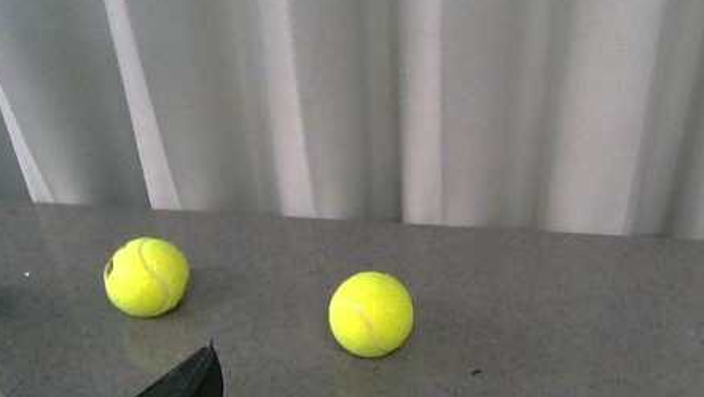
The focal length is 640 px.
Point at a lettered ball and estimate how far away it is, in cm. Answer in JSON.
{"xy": [148, 268], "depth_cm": 53.4}
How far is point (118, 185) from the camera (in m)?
0.775
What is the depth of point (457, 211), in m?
0.707
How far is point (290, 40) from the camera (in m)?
0.609
